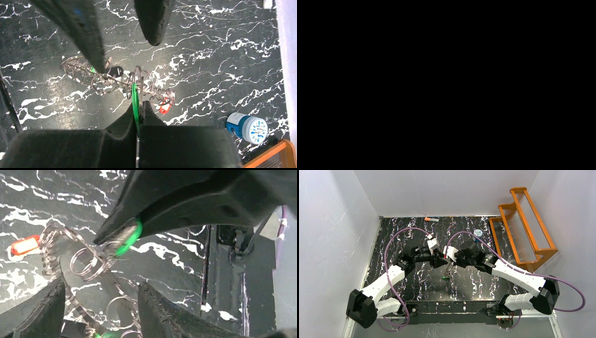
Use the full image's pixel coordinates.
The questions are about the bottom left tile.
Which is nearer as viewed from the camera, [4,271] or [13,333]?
[13,333]

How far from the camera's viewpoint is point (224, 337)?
0.069 metres

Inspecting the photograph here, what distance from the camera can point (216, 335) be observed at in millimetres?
72

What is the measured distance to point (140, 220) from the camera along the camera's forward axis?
6.10 inches

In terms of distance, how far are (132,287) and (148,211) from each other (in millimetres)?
242

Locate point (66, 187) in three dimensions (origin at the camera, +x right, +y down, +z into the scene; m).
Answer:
(-0.143, -0.116, 0.421)

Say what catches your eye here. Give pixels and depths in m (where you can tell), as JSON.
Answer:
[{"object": "red key", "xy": [24, 245], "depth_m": 0.345}, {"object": "keyring", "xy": [50, 264]}]

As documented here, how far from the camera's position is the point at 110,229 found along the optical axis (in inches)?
6.59

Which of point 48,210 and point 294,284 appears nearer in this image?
point 48,210

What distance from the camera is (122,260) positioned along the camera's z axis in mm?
395

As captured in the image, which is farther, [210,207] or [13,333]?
[210,207]

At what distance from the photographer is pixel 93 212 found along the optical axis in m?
0.417

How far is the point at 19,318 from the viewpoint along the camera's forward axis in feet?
0.264

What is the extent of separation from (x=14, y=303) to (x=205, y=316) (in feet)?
0.912

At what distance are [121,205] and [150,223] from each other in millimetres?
21

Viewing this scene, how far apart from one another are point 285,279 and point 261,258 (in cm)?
5.3

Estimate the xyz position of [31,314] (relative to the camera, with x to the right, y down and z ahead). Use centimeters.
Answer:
(-4.1, 2.2, 8.4)

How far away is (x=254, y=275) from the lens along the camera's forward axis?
469mm
